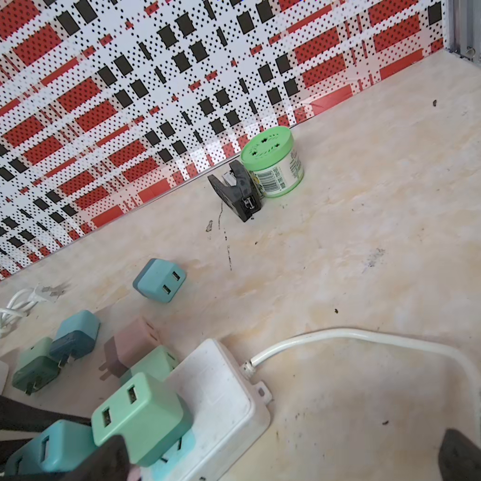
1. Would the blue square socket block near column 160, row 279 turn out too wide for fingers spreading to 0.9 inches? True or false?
true
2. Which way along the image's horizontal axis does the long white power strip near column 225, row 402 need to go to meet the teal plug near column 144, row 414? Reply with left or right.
left
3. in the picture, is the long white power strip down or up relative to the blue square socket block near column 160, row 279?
down
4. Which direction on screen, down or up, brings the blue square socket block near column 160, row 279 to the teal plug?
down
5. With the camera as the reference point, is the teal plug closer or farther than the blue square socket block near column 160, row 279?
closer
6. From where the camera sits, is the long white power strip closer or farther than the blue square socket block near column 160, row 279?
closer
